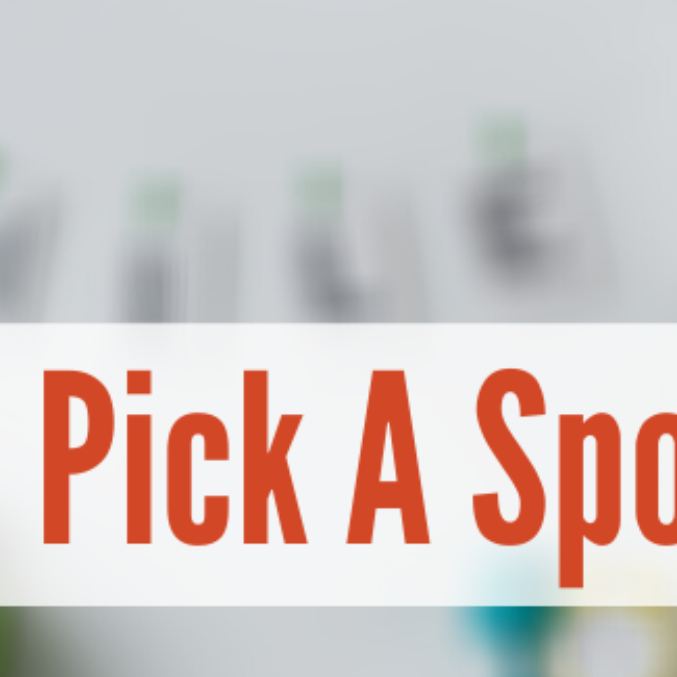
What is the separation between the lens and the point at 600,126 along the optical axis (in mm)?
3910

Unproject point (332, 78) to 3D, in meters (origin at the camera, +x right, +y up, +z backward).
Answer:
(-0.01, 0.45, -3.92)

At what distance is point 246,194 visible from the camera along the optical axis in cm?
390

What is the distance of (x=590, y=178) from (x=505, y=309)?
0.89 ft

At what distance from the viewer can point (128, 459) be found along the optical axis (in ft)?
12.7

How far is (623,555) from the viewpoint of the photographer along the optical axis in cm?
383

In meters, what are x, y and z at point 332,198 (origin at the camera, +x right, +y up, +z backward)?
(-0.01, 0.24, -3.89)

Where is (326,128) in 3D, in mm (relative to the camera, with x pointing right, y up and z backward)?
(-22, 363, -3911)

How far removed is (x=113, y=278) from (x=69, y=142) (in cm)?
25

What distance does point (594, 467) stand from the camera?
152 inches

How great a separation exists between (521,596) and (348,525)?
13.6 inches

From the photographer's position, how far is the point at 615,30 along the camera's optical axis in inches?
154

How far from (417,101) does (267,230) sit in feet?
1.12

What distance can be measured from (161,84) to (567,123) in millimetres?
706

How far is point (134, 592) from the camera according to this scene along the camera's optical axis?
3.86m

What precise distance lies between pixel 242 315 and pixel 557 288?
0.54 m

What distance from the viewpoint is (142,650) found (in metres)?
3.85

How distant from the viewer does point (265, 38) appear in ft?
12.9
